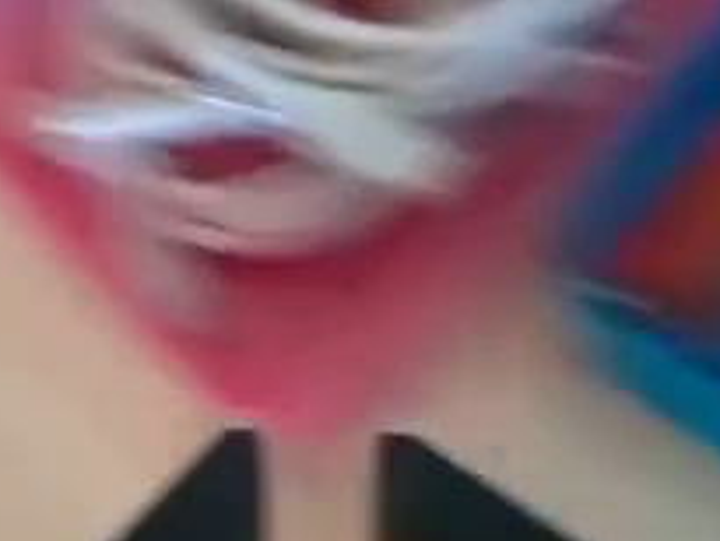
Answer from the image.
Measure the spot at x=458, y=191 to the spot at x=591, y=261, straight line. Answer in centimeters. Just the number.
4.5
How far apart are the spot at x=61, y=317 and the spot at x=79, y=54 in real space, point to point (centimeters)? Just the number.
9.3
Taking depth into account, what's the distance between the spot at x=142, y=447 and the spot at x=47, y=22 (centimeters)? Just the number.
14.9
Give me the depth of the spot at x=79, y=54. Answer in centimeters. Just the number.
33.5
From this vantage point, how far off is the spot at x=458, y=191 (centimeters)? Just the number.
35.7
